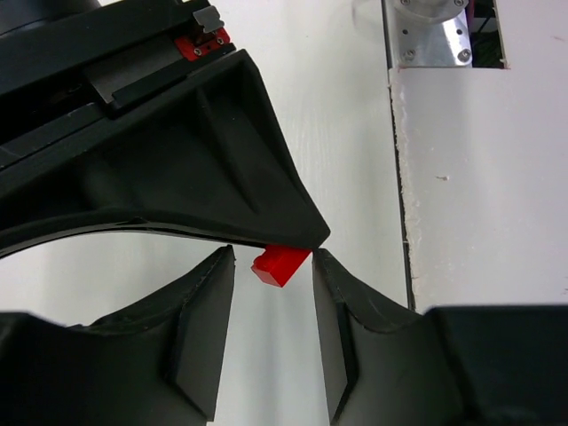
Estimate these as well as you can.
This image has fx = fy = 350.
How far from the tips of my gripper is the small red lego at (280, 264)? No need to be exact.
I'd put it at 1 centimeter.
